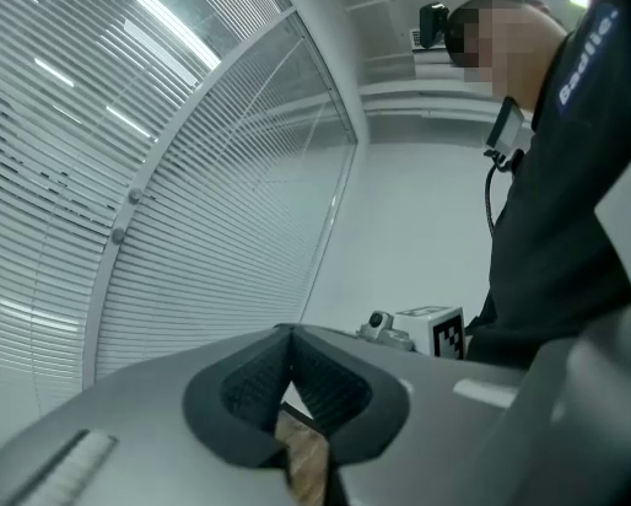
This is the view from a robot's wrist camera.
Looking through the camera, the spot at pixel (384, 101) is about 1027 millimeters away.
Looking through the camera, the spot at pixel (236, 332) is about 600 millimeters away.
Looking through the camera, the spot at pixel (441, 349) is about 143 millimeters away.
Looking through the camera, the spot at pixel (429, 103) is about 940 millimeters away.
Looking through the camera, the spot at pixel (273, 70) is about 482 millimeters away.
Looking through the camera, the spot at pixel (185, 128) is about 341 millimeters away.
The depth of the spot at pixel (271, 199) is 632 millimeters.
